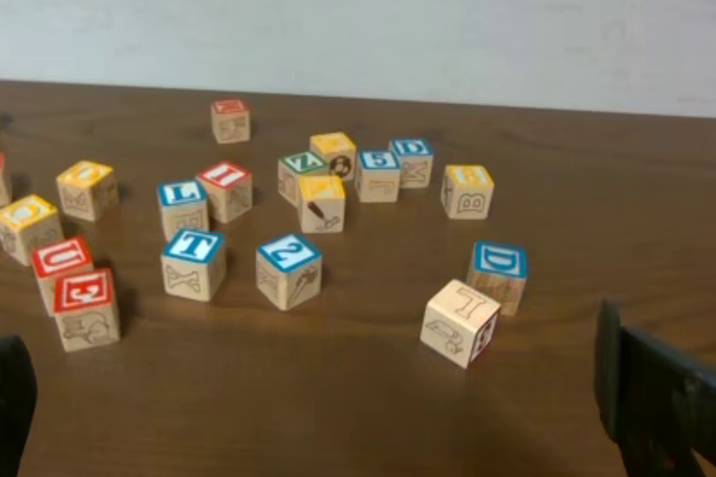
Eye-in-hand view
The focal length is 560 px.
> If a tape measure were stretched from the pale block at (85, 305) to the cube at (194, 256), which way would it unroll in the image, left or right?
right
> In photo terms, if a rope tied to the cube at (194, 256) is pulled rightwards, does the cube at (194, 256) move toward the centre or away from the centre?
toward the centre
